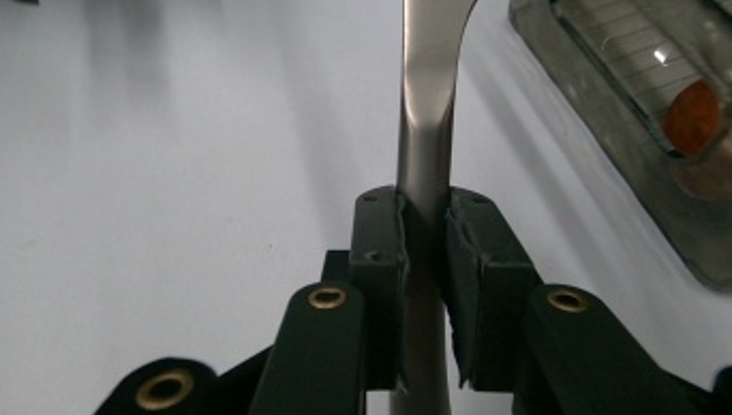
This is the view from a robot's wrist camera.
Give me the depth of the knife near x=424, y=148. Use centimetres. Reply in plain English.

The knife near x=424, y=148 has a depth from the camera of 8.7 centimetres.

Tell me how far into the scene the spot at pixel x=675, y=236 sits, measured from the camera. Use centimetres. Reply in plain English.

The spot at pixel x=675, y=236 appears at a camera distance of 15.5 centimetres.

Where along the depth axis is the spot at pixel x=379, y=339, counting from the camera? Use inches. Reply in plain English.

From where the picture was taken, the spot at pixel x=379, y=339 is about 2.9 inches away.

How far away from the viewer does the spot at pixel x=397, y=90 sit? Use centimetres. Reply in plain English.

The z-distance from the camera to the spot at pixel x=397, y=90 is 20.7 centimetres.

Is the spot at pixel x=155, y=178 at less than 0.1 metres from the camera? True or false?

False.

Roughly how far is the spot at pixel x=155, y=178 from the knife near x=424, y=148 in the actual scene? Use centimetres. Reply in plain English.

The distance of the spot at pixel x=155, y=178 from the knife near x=424, y=148 is about 15.9 centimetres.

